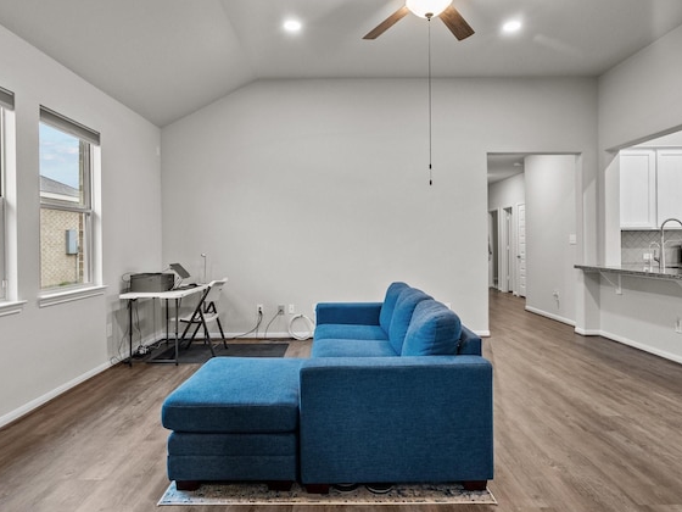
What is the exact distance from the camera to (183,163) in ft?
17.8

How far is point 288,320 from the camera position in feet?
17.7

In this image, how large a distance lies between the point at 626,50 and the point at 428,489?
486 centimetres

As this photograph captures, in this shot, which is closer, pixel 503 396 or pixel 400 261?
pixel 503 396

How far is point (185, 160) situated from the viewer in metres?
5.41

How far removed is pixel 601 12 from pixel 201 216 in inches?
181

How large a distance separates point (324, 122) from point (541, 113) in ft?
8.73

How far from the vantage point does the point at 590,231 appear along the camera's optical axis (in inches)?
210

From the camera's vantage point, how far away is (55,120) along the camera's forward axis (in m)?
3.48

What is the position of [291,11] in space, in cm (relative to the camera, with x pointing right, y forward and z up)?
(-43, 377, 212)

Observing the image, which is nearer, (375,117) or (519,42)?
(519,42)

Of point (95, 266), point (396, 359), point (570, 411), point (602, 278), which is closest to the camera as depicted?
point (396, 359)

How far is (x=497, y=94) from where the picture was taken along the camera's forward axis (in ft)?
17.6

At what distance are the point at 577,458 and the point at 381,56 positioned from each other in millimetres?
4078

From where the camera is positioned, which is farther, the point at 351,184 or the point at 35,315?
the point at 351,184

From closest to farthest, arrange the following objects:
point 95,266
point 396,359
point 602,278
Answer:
point 396,359, point 95,266, point 602,278

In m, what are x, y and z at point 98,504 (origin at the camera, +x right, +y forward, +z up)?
(-1.10, 1.98, -1.12)

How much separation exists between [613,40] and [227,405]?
4.91 metres

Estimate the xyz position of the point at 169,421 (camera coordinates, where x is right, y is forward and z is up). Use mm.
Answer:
(-784, 2004, -755)

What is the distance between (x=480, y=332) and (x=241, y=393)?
3978mm

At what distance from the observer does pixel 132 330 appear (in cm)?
459

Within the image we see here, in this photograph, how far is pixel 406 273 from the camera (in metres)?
5.42

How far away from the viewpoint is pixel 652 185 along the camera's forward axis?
5285 mm
